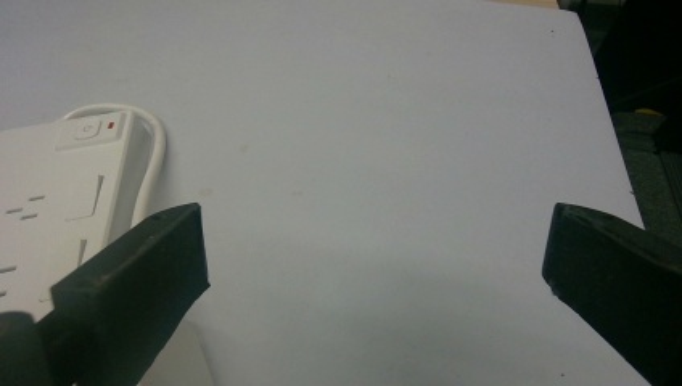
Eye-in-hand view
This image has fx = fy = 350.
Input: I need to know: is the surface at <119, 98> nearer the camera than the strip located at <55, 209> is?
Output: Nope
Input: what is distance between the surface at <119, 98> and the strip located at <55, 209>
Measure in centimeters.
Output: It's about 14.0 cm.
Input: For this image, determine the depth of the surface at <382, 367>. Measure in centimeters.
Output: Close to 15.5 cm.
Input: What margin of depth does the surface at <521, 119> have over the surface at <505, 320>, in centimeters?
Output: Depth difference is 9.3 cm.
